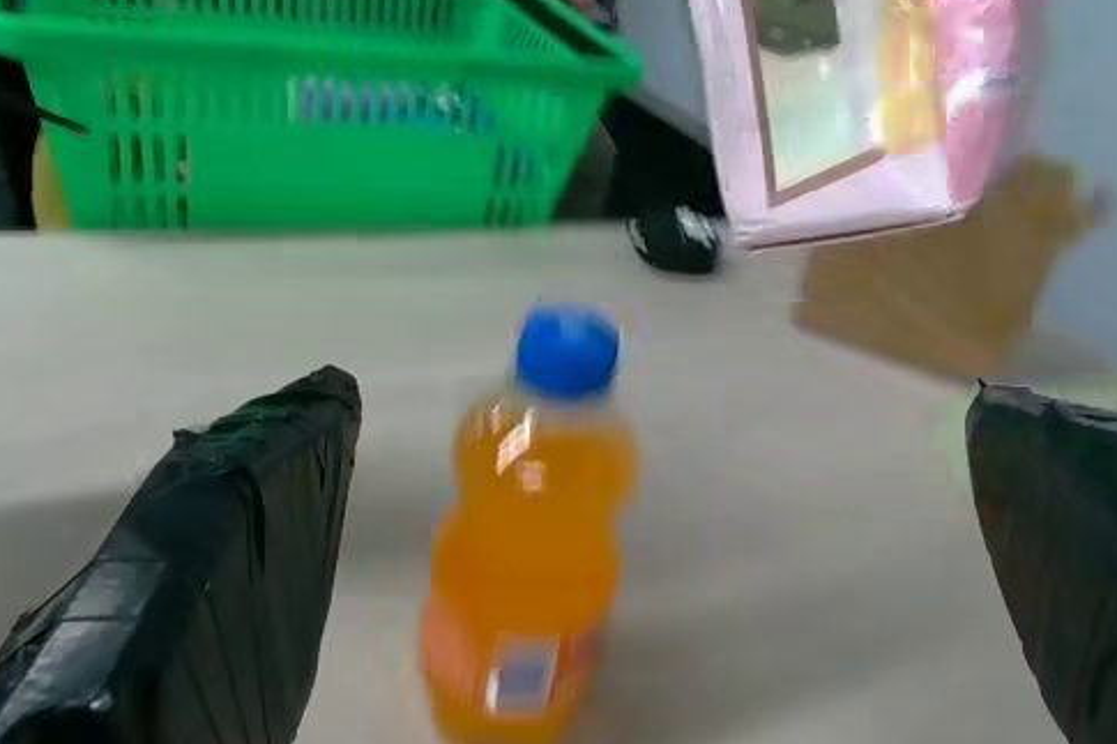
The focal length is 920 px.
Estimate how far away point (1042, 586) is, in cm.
8.5
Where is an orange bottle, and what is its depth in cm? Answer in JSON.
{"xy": [523, 574], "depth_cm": 25.8}
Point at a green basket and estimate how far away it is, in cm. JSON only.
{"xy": [201, 141], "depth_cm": 55.8}
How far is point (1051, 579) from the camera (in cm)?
8.3
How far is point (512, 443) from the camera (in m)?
0.251
